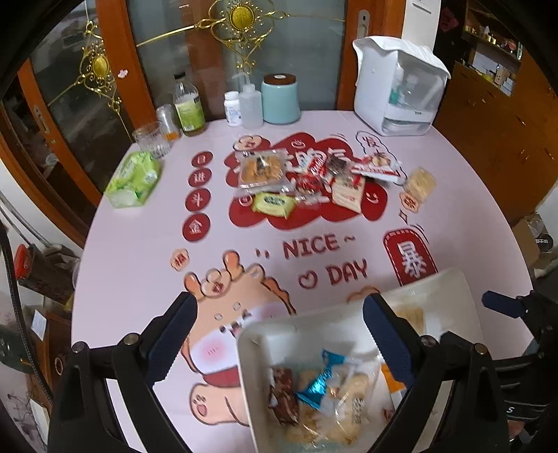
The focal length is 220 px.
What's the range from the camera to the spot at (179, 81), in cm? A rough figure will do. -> 40 centimeters.
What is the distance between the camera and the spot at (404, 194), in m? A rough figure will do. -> 0.41 meters.
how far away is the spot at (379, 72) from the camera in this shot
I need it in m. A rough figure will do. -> 0.38 meters.
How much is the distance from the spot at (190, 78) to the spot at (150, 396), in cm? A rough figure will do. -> 71 centimeters.
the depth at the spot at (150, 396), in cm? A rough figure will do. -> 4 centimeters.
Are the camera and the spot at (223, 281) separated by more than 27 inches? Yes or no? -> No.
